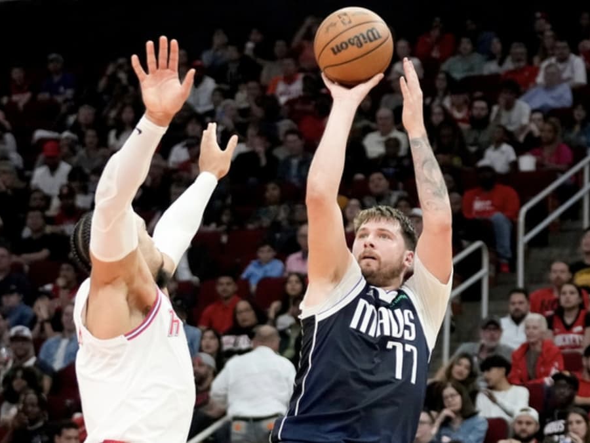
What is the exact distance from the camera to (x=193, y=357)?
11585mm

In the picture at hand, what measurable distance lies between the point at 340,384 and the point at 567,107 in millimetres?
10432

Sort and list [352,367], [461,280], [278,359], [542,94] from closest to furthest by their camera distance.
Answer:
[352,367] → [278,359] → [461,280] → [542,94]

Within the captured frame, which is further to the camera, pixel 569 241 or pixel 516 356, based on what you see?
pixel 569 241

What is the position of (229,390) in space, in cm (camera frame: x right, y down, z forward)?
(-56, 143, 1082)

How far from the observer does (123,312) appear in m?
4.54

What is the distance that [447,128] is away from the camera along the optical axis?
14111mm

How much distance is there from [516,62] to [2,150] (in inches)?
275

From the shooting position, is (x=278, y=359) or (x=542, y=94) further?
(x=542, y=94)

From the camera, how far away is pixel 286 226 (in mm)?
13687

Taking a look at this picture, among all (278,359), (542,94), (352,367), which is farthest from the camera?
(542,94)

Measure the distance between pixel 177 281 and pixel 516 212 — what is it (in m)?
3.60

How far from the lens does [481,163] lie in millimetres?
13802

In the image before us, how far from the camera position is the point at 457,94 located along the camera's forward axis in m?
15.3

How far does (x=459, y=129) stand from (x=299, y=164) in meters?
1.91

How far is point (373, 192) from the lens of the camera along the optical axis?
43.9 feet

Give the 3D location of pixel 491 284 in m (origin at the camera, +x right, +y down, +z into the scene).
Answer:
(1.99, 0.64, 12.93)

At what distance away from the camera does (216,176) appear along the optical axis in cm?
571

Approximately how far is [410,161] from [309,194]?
31.8 ft

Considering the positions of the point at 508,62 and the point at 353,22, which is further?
the point at 508,62

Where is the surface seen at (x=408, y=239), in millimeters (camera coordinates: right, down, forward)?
(448, 70, 5040)

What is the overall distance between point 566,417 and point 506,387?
2.89 feet

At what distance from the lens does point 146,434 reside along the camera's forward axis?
179 inches
